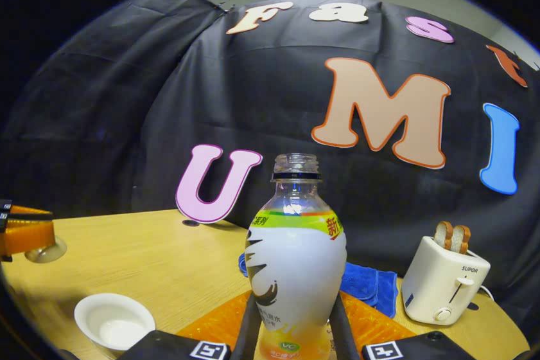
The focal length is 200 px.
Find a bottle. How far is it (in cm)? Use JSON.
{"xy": [295, 242], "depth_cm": 9.5}
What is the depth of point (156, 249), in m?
0.390
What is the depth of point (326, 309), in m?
0.107
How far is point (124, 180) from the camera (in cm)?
69.6
